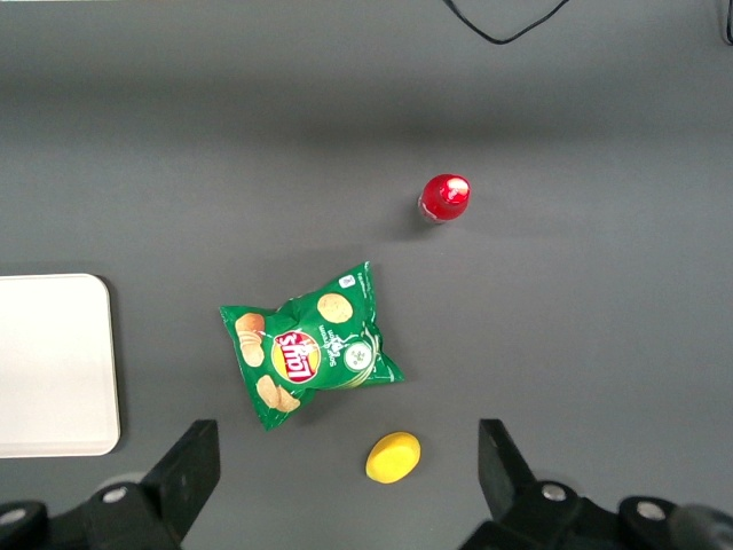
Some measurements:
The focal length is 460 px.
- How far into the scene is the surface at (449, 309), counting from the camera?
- Close to 0.607m.
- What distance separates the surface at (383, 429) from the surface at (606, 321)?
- Around 0.334m.
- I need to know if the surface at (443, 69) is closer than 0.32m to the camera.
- no
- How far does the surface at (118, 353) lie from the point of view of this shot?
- I'd estimate 0.610m.
